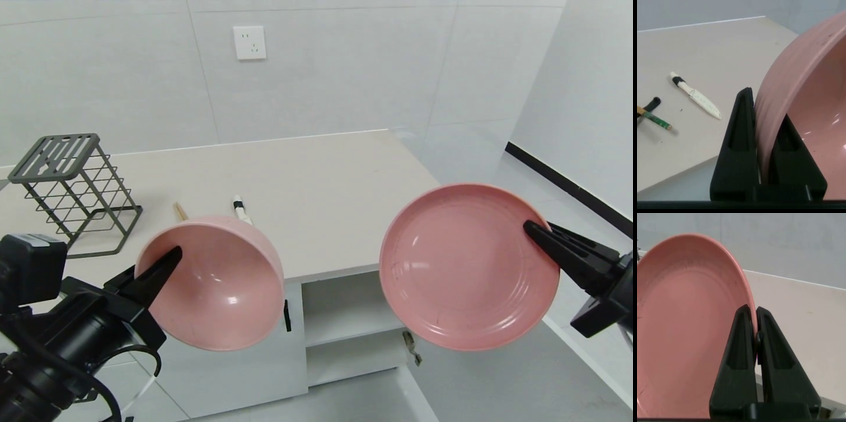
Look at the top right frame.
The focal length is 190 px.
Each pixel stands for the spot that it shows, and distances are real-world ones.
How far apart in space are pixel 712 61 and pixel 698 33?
0.207 meters

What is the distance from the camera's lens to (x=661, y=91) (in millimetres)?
456

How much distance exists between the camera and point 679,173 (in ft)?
1.002

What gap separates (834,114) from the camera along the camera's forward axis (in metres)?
0.159

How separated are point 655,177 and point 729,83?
29.8 centimetres

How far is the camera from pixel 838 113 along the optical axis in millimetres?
158

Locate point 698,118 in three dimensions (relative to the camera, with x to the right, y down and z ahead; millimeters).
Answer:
(-91, 29, 403)

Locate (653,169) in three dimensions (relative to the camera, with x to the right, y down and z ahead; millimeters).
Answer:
(-143, 106, 306)

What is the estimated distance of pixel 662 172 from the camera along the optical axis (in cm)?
30.4

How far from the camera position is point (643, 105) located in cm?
41.6

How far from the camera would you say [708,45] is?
67.6cm

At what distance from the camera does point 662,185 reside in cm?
28.8

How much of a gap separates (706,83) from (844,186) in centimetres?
41.0

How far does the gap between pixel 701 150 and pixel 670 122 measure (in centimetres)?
9.5

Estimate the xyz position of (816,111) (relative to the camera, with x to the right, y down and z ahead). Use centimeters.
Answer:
(6.1, 0.6, 15.4)

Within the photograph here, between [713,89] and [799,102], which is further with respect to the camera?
[713,89]

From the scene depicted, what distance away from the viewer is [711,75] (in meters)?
0.535

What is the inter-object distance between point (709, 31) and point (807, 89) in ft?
2.278

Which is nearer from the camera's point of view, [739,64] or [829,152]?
[829,152]

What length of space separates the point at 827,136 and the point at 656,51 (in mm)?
585

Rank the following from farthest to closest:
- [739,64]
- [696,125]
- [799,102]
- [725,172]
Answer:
[739,64]
[696,125]
[799,102]
[725,172]

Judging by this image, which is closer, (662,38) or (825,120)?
(825,120)

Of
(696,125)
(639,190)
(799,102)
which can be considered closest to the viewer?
(799,102)
